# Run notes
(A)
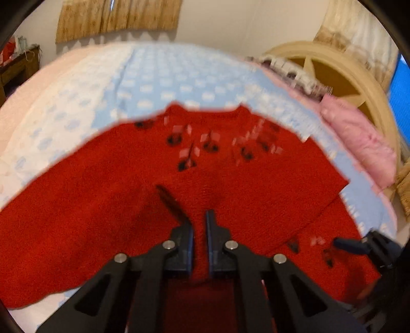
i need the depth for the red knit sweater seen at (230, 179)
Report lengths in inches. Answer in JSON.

{"estimate_in": 6}

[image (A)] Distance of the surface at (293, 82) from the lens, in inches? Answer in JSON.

{"estimate_in": 30}

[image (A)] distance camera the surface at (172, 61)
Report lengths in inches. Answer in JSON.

{"estimate_in": 17}

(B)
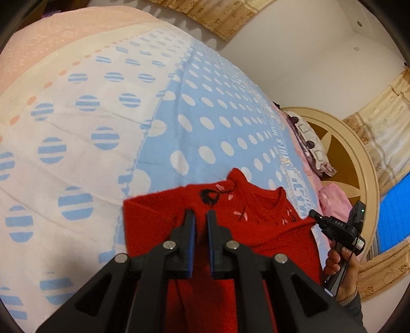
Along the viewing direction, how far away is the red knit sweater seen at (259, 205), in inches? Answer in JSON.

{"estimate_in": 9}

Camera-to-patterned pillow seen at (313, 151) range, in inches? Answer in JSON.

{"estimate_in": 34}

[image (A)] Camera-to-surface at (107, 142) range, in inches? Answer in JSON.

{"estimate_in": 6}

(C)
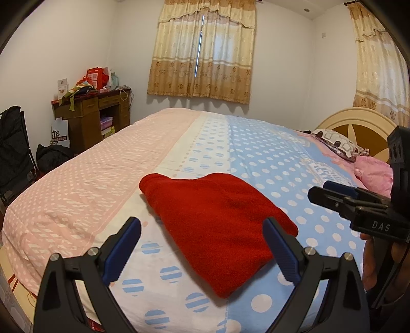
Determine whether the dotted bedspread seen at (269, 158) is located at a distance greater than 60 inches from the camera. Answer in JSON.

{"estimate": false}

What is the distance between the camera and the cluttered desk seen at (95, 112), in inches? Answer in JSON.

{"estimate_in": 54}

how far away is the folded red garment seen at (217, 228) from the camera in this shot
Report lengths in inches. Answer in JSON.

{"estimate_in": 7}

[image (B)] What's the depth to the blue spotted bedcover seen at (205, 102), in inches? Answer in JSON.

{"estimate_in": 11}

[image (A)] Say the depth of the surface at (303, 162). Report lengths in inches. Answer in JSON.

{"estimate_in": 9}

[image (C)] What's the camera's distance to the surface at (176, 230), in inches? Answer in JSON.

{"estimate_in": 7}

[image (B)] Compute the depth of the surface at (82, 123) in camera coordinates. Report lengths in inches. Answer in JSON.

{"estimate_in": 4}

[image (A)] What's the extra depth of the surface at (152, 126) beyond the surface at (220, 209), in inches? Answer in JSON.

{"estimate_in": 2}

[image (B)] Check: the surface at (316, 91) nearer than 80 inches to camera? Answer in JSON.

{"estimate": true}

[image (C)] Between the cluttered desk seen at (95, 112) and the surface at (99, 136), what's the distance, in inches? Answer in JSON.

{"estimate_in": 12}

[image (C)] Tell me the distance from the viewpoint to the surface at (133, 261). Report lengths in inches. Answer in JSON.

{"estimate_in": 6}

